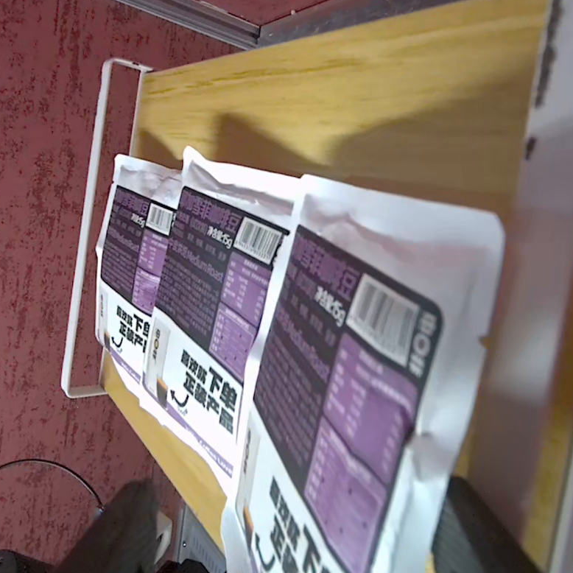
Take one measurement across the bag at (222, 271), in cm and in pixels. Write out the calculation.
True size ≈ 11.1 cm
Edge pixels: (189, 444), (243, 166)
Apparent size = sqrt((243 - 189)^2 + (444 - 166)^2) = 283 px
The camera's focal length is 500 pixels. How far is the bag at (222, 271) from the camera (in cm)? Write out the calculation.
Depth = focal length * true size / apparent size = 500 * 11.1 / 283 = 19.6 cm
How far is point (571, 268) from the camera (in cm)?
9.1
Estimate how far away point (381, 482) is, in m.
0.10
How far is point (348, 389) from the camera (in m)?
0.11
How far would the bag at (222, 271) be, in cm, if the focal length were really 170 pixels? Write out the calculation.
Depth = focal length * true size / apparent size = 170 * 11.1 / 283 = 6.7 cm
